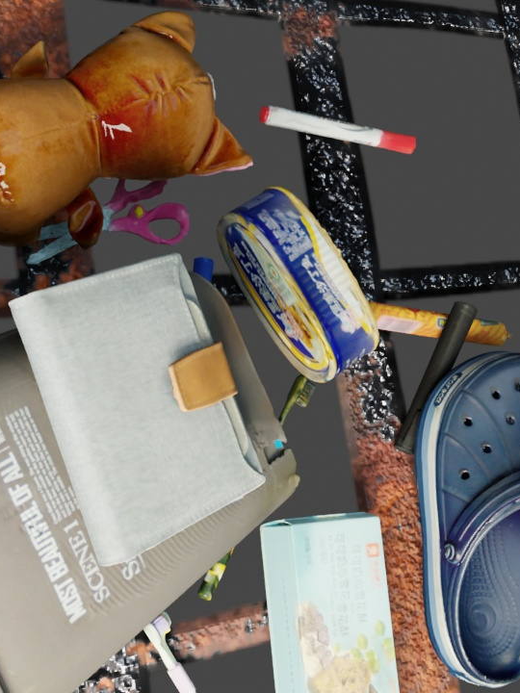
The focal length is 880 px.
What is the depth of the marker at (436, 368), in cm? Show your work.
Edges: (467, 302), (403, 452)
Actual size across the view ≈ 13.1 cm
Size in pixels = sqrt((467 - 403)^2 + (452 - 302)^2) = 163 px
Depth = focal length * actual size / size in pixels = 880 * 13.1 / 163 = 70.7 cm
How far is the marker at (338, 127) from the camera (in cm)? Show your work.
Edges: (259, 113), (415, 147)
Actual size across the view ≈ 13.4 cm
Size in pixels = sqrt((415 - 259)^2 + (147 - 113)^2) = 160 px
Depth = focal length * actual size / size in pixels = 880 * 13.4 / 160 = 73.7 cm
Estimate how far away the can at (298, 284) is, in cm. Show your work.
Edges: (247, 201), (349, 365)
Actual size across the view ≈ 14.5 cm
Size in pixels = sqrt((349 - 247)^2 + (365 - 201)^2) = 193 px
Depth = focal length * actual size / size in pixels = 880 * 14.5 / 193 = 66.1 cm
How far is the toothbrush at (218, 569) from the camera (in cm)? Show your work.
Edges: (307, 378), (200, 597)
Actual size across the view ≈ 18.1 cm
Size in pixels = sqrt((307 - 200)^2 + (597 - 378)^2) = 244 px
Depth = focal length * actual size / size in pixels = 880 * 18.1 / 244 = 65.3 cm
